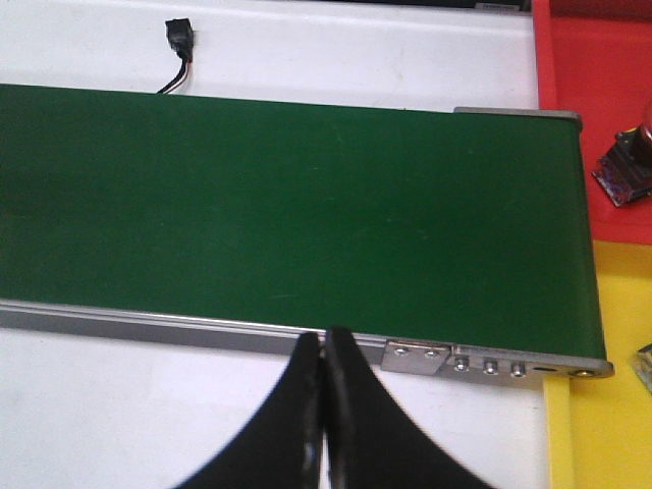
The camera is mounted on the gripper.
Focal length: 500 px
Would the NumPy slice img[:, :img.shape[1] // 2] include the part of the red tray near (594, 43)? no
As a diptych made by cutting this image in two, which panel omits the part of the red tray near (594, 43), right or left? left
